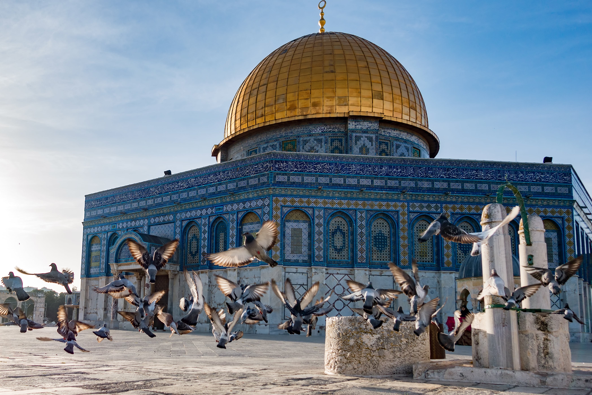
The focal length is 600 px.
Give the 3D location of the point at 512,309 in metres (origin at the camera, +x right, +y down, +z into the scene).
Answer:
(2.38, 1.23, 6.56)

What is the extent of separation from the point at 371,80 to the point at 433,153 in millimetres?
4492

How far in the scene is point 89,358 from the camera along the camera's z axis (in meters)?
8.55

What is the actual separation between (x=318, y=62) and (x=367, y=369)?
17584mm

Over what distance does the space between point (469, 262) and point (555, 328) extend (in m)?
9.58

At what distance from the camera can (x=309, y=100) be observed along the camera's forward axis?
21984 millimetres

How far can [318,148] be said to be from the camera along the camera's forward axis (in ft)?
70.6

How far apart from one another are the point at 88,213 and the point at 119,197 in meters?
2.06

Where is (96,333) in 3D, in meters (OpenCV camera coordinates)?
(-2.43, 1.65, 7.29)

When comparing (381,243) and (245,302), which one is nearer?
(245,302)

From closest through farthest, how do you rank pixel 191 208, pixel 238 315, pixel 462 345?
pixel 238 315, pixel 462 345, pixel 191 208

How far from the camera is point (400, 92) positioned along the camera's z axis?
75.2ft

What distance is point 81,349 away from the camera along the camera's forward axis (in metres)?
6.71

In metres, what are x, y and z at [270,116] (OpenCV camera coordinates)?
(-0.98, -3.04, 22.50)

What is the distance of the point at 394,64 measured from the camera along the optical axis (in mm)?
24031

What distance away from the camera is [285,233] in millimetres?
18531

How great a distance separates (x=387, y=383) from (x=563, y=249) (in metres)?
14.9

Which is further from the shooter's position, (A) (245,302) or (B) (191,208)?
(B) (191,208)

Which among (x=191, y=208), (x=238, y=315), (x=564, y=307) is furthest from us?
(x=191, y=208)

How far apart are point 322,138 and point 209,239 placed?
214 inches

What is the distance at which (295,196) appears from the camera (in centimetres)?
1880

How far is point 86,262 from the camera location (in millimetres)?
24016

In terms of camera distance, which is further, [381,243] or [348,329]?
[381,243]
